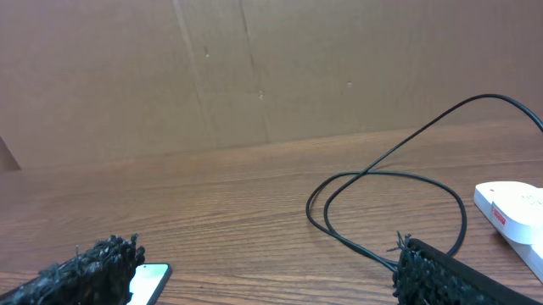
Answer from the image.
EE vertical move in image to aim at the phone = Down.
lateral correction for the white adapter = Right.
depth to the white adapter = 0.269 m.
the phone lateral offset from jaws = 0.146 m left.
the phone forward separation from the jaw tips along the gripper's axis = 0.159 m.
